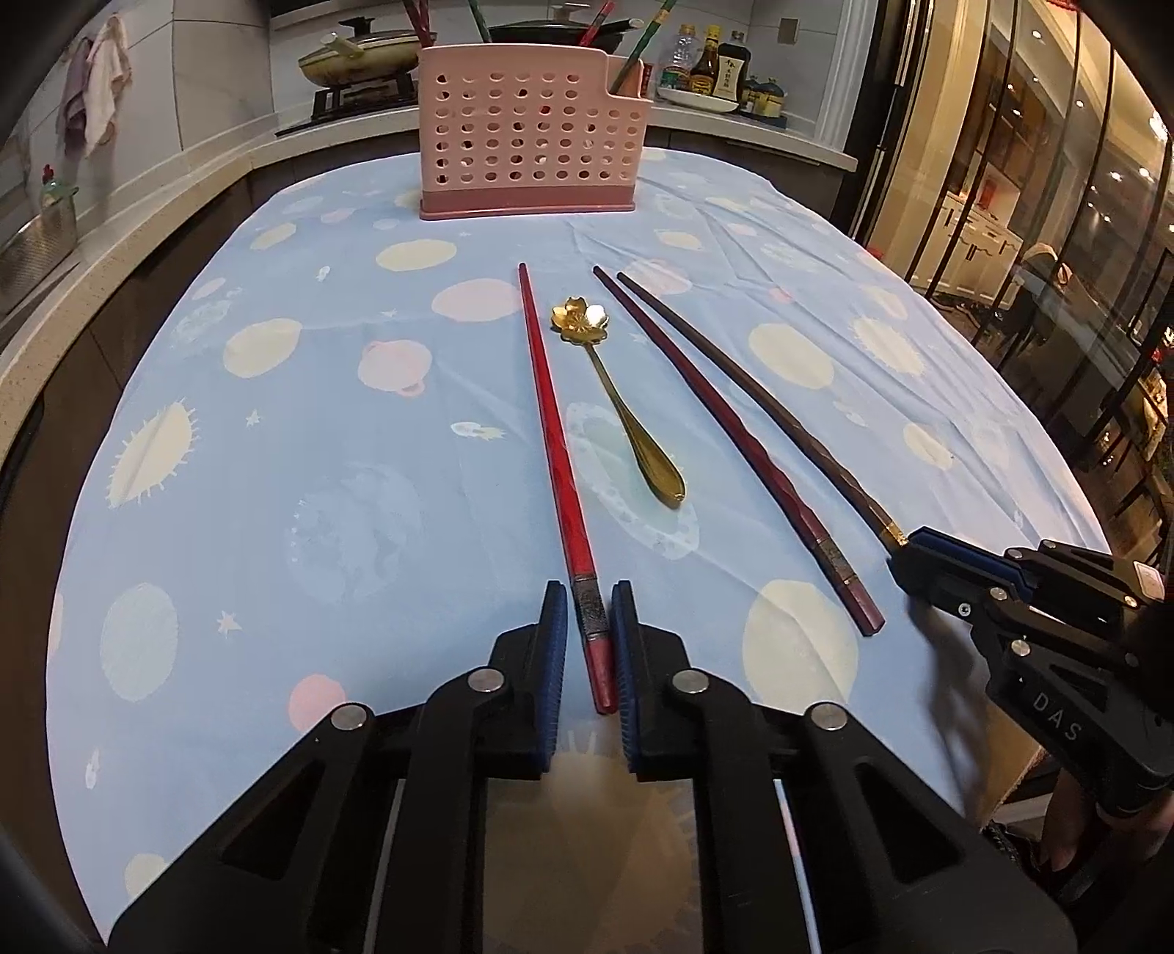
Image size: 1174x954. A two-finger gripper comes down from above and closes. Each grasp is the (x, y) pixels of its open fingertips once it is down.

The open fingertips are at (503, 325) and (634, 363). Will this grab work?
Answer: No

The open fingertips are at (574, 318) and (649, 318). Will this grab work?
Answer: No

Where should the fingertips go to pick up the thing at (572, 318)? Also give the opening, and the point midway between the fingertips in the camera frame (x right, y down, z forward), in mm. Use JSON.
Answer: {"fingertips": [[513, 305], [650, 347]], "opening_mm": 73, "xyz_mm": [-4, -74, 209]}

